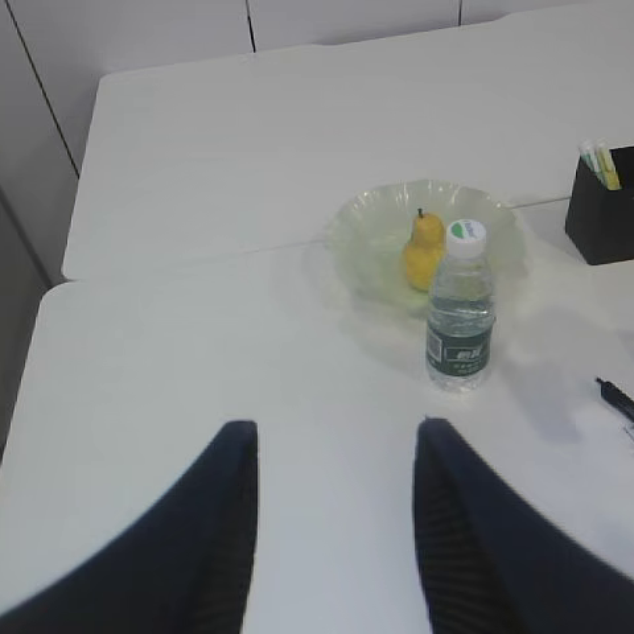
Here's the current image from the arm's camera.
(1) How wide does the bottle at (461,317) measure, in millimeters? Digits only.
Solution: 53
